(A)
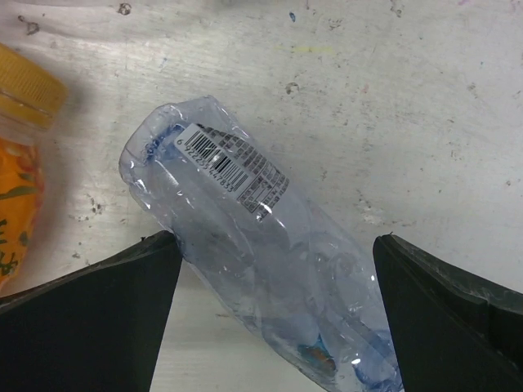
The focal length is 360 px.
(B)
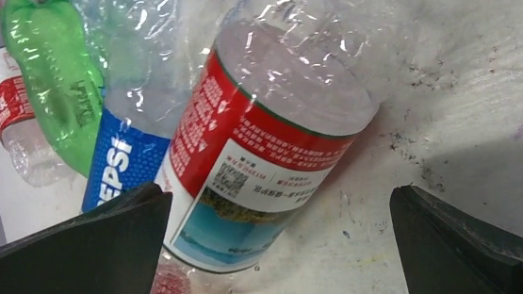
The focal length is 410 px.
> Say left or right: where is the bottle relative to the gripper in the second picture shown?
left
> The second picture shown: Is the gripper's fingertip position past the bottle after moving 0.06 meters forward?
no
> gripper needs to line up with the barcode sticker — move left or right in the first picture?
left
